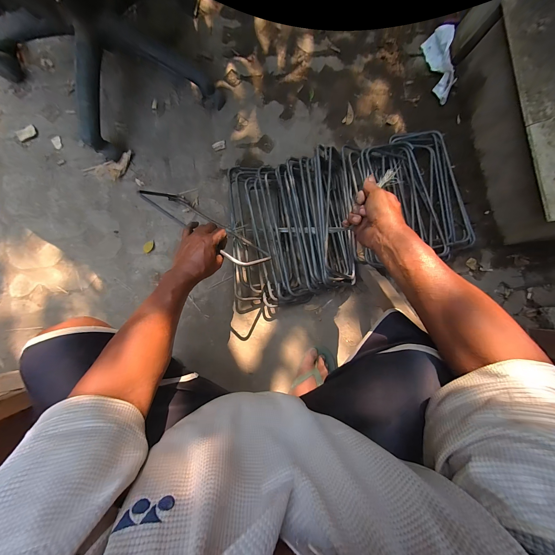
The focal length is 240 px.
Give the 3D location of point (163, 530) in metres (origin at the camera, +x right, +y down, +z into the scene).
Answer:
(-0.080, 0.177, 0.168)

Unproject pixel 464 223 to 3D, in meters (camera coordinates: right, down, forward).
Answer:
(0.539, -0.156, 0.688)

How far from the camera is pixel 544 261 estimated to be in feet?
2.427

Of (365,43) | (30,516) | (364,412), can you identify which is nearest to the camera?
(30,516)

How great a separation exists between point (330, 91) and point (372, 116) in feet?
0.497

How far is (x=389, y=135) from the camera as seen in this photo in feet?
2.430

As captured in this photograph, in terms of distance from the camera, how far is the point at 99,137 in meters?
0.641

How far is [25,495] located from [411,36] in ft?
4.044

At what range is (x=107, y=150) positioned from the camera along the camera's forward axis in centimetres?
66.8

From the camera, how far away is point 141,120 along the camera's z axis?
716 millimetres

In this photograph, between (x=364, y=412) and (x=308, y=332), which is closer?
(x=364, y=412)

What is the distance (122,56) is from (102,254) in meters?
0.581

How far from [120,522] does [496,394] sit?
34.2 cm

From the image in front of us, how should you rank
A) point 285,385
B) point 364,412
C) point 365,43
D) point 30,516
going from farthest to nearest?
point 365,43 > point 285,385 > point 364,412 > point 30,516

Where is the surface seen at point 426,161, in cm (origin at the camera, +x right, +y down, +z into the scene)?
(43.2, -33.6, 69.2)

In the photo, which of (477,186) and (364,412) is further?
(477,186)

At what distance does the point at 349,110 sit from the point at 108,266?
2.806 feet

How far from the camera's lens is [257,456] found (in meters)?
0.244

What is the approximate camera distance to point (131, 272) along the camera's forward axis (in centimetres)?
68.2

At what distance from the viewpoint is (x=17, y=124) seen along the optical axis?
0.674 m

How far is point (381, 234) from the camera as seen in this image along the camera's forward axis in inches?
14.70

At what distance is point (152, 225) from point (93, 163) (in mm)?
255

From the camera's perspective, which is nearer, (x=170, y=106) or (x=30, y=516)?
(x=30, y=516)
